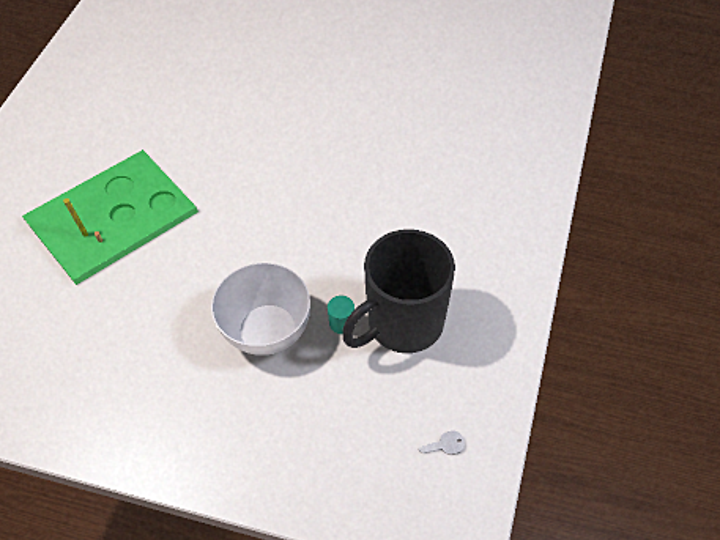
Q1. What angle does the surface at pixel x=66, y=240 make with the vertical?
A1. Roughly 90°

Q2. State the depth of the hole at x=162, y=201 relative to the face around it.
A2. Roughly 0.5 centimetres

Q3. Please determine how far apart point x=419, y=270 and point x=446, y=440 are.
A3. Roughly 17.7 centimetres

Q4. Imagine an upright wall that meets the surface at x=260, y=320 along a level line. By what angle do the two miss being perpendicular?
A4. Roughly 0°

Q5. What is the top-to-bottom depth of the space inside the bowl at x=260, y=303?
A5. Roughly 4.9 centimetres

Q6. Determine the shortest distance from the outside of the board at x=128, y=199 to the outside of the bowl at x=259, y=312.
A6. Roughly 13.1 centimetres

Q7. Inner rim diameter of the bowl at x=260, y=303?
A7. Roughly 9.2 centimetres

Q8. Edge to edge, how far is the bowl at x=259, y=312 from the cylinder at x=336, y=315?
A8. Roughly 1.8 centimetres

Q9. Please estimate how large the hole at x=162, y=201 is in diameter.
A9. Roughly 2.9 centimetres

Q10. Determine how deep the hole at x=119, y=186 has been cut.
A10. Roughly 0.3 centimetres

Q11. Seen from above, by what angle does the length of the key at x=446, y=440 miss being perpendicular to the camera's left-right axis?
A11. Roughly 81°

